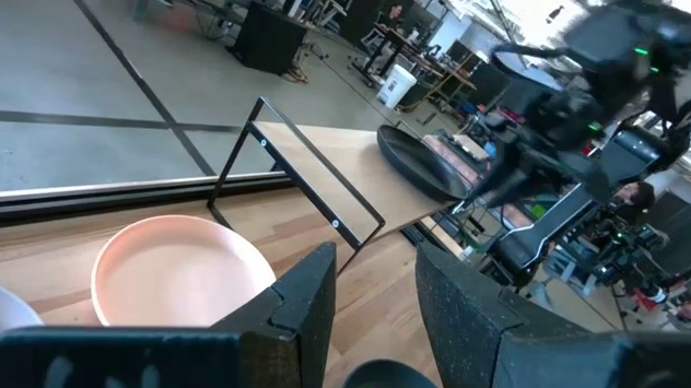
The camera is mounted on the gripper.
Prompt: I'd like the distance from the camera to the point at x=214, y=134.
Response: 2295 mm

Prompt: Seen from the camera, which is farther off, the point at x=385, y=353 or the point at x=187, y=294?
Response: The point at x=385, y=353

Prompt: Report the depth value at the point at x=494, y=278.
Response: 695 mm

Prompt: Under 300 mm from the camera, the point at x=148, y=213?
Response: No

Prompt: From where this photo was taken, how far away is the point at x=595, y=277?
Response: 1591 mm

Prompt: Range to the point at x=526, y=127?
Response: 385 mm

